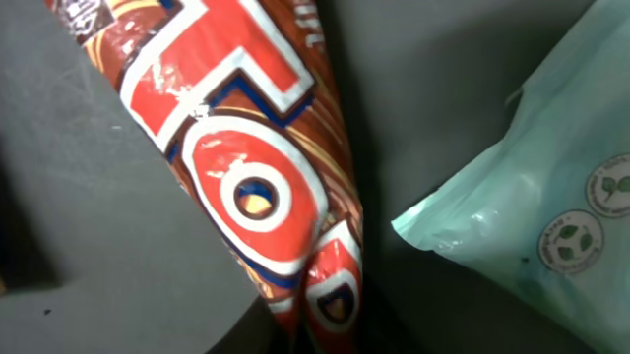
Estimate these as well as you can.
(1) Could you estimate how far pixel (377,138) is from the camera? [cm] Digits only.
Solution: 8.0
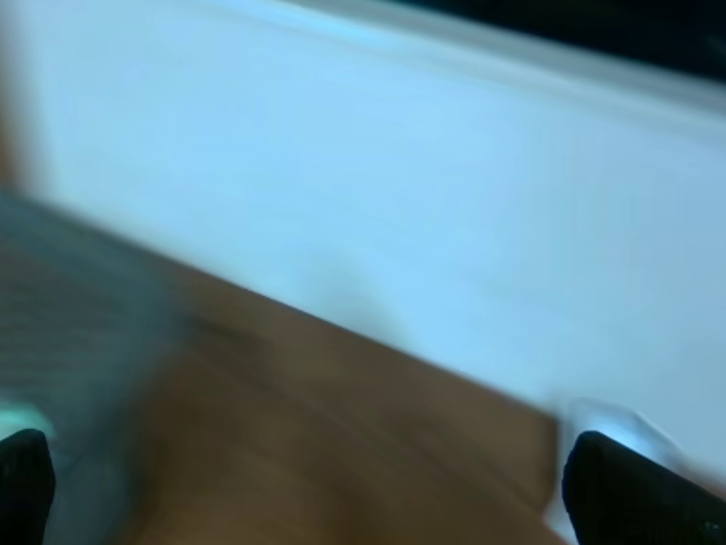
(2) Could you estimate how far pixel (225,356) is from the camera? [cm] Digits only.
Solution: 62.6
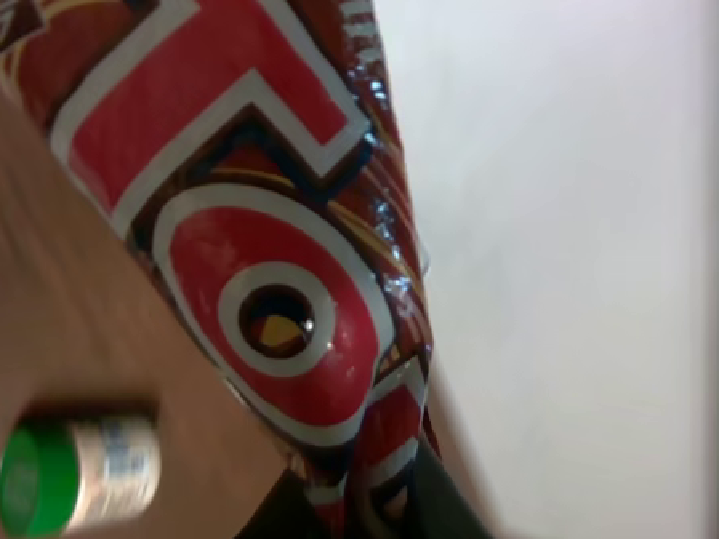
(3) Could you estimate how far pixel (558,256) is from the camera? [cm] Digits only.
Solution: 54.9
